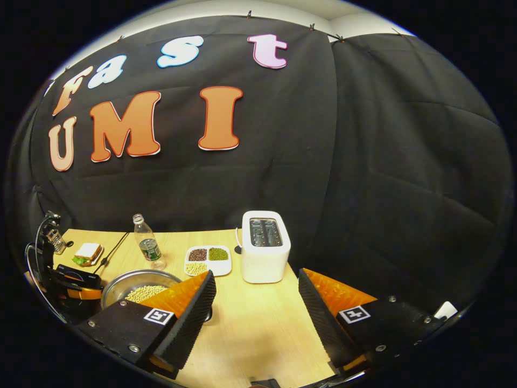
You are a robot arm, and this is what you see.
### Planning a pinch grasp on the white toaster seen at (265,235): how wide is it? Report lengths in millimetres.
Roughly 117 mm.

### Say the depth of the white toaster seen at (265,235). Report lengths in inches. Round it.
Roughly 17 in.

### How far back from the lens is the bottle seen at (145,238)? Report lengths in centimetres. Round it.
Roughly 39 cm.

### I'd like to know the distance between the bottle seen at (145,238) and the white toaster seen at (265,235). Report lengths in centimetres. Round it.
Roughly 34 cm.

